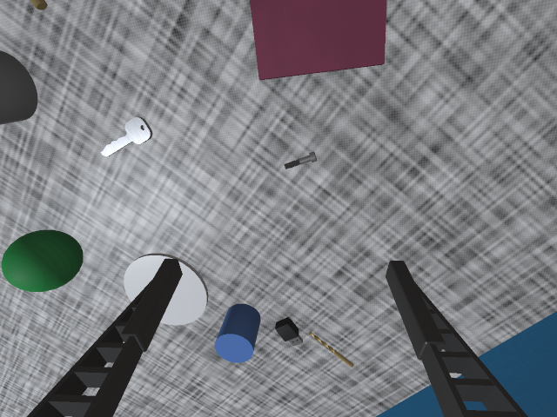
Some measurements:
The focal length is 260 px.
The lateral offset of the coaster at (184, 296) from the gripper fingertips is 10 cm to the left.
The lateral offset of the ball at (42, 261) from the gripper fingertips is 20 cm to the left.
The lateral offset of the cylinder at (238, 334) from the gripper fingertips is 4 cm to the left.
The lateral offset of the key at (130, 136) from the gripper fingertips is 13 cm to the left.
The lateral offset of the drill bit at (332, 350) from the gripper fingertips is 5 cm to the right.
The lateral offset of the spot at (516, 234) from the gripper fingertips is 19 cm to the right.
